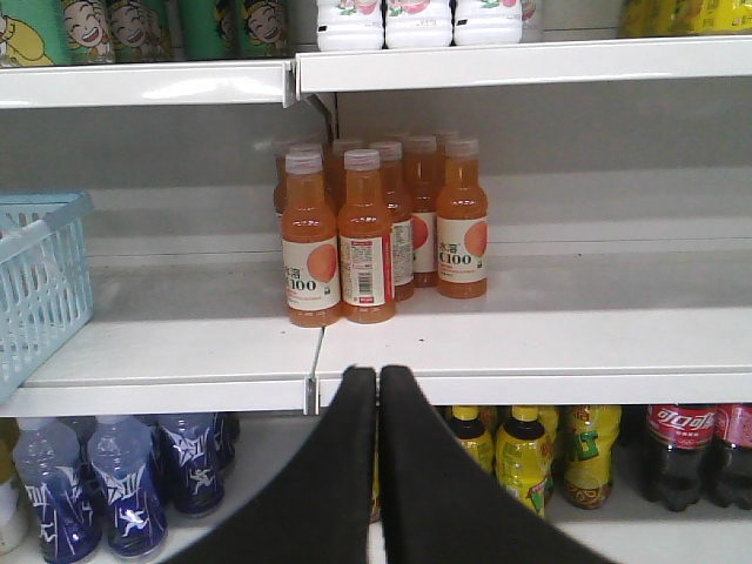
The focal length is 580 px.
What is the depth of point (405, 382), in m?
0.11
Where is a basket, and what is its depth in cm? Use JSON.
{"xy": [45, 287], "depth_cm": 60.4}
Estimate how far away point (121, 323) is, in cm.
70.6
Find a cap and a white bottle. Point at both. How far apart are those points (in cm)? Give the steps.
Cap: at (458, 147), depth ≈ 69.0 cm
White bottle: at (350, 24), depth ≈ 53.6 cm
Offset in the image plane ≈ 14.7 cm
Depth offset = 69.0 − 53.6 = 15.4 cm
Straight-line distance = √(offset in the image plane² + depth offset²) = √(14.7² + 15.4²) = 21.3 cm
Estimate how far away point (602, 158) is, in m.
0.83
